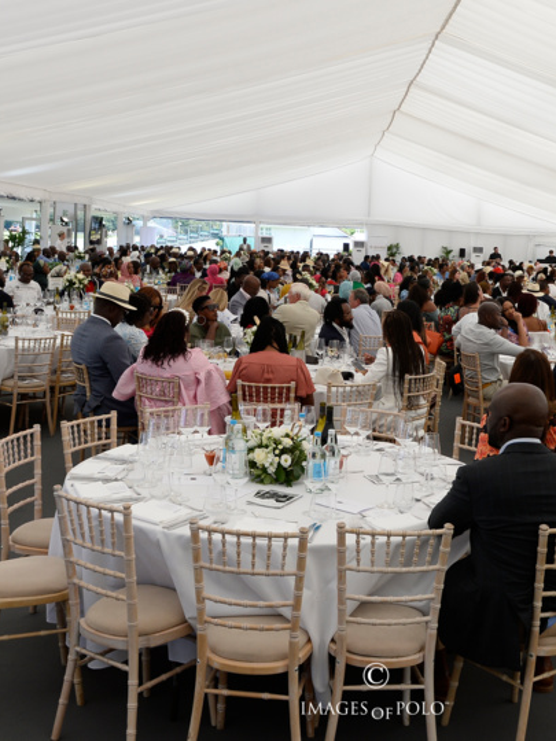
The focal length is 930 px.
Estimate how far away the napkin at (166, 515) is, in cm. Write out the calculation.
Edge pixels: (131, 507), (201, 513)
True size ≈ 27.9 cm
Size in the image = √((201 - 131)² + (513 - 507)²) = 70 px
Depth = focal length · true size / size in the image = 930 · 27.9 / 70 = 370.7 cm
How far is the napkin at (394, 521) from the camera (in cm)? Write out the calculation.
Edge pixels: (363, 518), (427, 523)
True size ≈ 25.5 cm
Size in the image = √((427 - 363)² + (523 - 518)²) = 64 px
Depth = focal length · true size / size in the image = 930 · 25.5 / 64 = 370.5 cm
